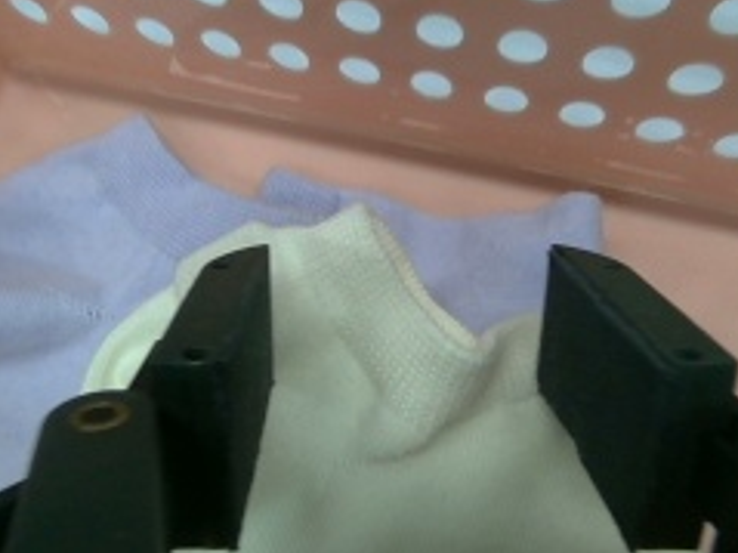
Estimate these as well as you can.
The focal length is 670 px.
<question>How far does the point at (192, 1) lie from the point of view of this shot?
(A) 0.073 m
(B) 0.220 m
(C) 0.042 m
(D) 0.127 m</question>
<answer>D</answer>
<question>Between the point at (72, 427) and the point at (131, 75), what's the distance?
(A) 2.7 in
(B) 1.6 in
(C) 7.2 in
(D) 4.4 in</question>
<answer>D</answer>
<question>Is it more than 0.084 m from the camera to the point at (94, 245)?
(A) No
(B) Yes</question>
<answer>B</answer>
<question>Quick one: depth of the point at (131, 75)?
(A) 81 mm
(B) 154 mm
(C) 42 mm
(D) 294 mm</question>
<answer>B</answer>
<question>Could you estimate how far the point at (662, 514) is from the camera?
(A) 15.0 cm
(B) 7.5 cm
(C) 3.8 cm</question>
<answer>B</answer>
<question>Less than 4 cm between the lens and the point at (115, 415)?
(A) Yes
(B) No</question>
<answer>B</answer>
